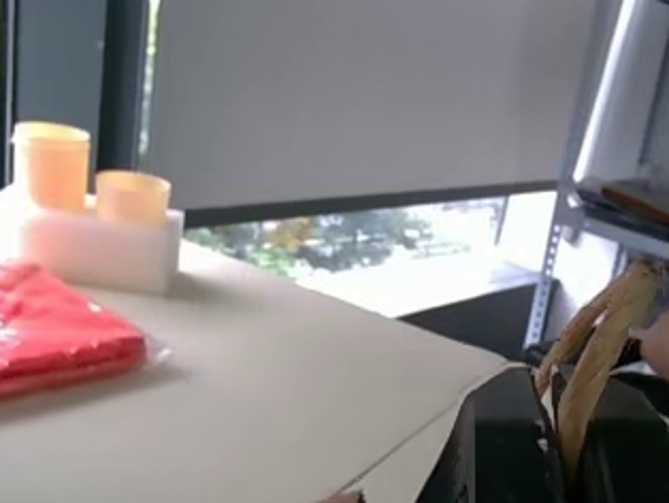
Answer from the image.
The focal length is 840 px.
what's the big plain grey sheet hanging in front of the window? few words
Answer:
A roller blind
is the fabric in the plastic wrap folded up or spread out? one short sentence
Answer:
The fabric is folded up.
I need to know: is the spot at pixel 71,252 nearer the camera than the spot at pixel 35,446 is? (yes/no)
Answer:
No
Please tell me the depth of the spot at pixel 165,199 as seen from the camera. Measure in centimeters. Leave out the unit.
Answer:
75.5
What is the distance between the camera and the spot at pixel 11,261 in centimeters? Leave out the unit.
Answer:
70.5
Identify the one closer to the camera: the spot at pixel 37,33 or the loop handle near 597,344.
Answer:
loop handle near 597,344
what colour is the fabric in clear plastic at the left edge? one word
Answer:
Red
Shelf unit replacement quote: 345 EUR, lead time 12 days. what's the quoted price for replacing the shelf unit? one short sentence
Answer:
The quoted price is 345 EUR.
